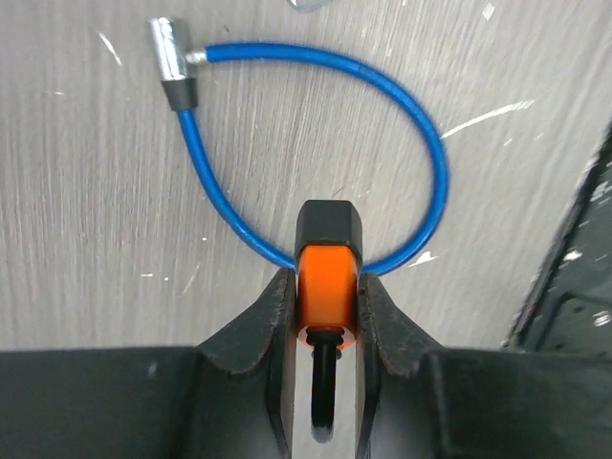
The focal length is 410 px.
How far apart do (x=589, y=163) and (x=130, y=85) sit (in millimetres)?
356

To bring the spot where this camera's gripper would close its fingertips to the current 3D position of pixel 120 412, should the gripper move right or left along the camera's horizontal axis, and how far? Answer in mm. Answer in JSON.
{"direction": "left", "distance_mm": 21}

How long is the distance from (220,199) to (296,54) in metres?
0.123

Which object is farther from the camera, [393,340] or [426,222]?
[426,222]

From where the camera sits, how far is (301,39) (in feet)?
0.968

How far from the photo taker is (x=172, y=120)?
32.5 cm

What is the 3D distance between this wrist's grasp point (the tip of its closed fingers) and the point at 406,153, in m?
0.199

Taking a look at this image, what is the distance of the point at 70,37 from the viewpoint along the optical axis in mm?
310

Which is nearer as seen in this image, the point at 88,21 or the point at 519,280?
the point at 88,21

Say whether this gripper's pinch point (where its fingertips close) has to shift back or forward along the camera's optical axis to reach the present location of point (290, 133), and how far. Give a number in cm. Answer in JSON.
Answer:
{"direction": "forward", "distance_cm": 17.1}

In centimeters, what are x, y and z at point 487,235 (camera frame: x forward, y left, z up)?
(33.5, -15.1, -0.5)

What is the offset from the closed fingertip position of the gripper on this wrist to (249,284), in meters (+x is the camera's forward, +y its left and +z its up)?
(0.223, 0.056, -0.030)

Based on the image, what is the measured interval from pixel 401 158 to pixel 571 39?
0.465ft

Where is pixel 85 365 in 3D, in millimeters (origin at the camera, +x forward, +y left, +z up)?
(35, 18, -11)

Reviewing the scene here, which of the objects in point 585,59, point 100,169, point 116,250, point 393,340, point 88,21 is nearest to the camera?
point 393,340

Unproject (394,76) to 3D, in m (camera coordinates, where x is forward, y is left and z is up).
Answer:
(0.297, -0.065, 0.112)

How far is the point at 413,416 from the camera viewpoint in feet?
0.160

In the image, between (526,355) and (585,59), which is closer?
(526,355)

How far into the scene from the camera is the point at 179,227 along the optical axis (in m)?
0.358

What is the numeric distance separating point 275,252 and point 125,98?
0.167m

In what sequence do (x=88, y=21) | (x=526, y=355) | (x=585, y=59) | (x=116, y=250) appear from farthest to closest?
(x=116, y=250), (x=88, y=21), (x=585, y=59), (x=526, y=355)

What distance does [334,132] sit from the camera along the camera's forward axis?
0.316 metres

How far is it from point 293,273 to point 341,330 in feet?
0.098

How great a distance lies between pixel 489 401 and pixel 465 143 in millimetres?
307

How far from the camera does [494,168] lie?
0.314 meters

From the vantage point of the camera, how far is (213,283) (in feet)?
1.233

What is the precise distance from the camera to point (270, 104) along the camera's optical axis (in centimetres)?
31.3
